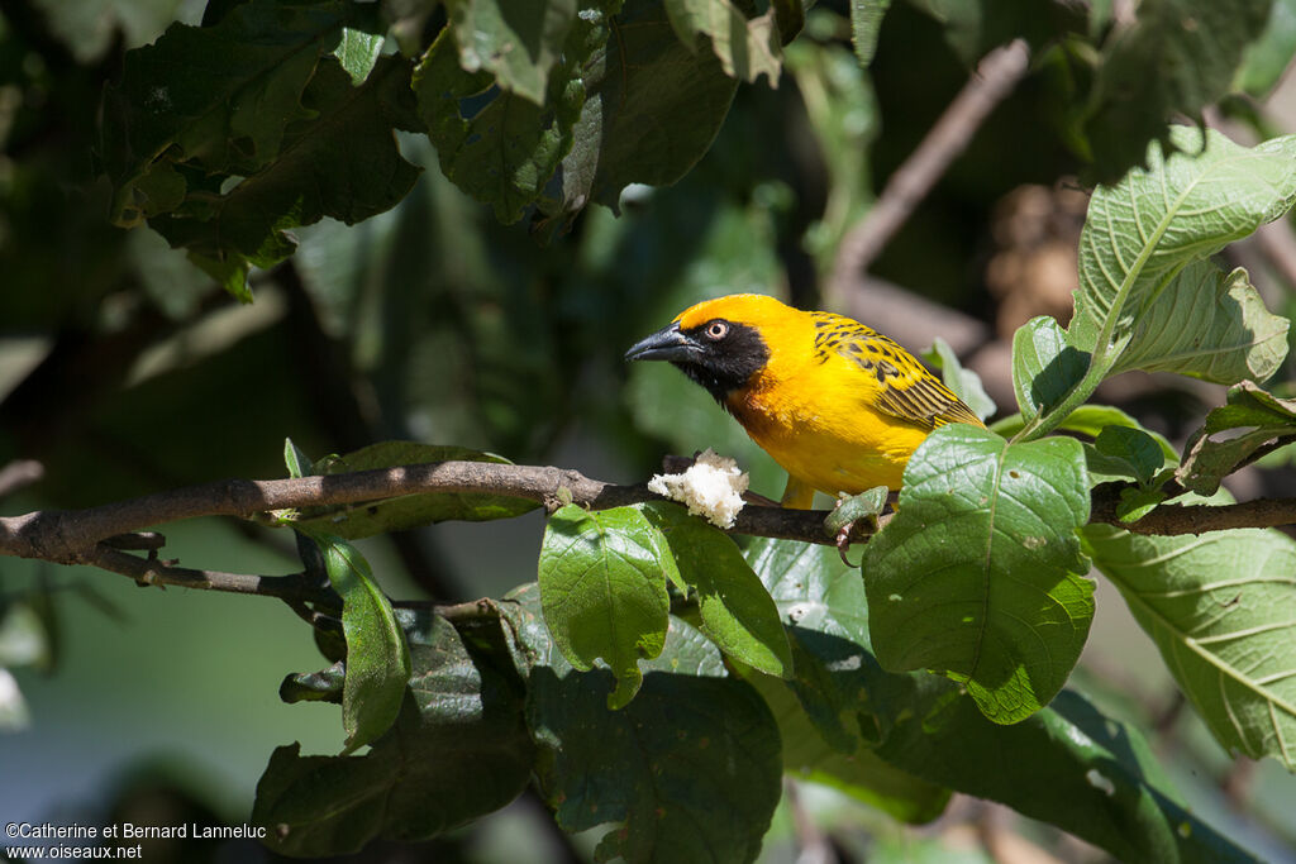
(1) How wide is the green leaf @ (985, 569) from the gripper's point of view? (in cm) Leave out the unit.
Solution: 6.0
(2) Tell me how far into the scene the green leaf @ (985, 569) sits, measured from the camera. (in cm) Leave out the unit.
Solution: 49.7
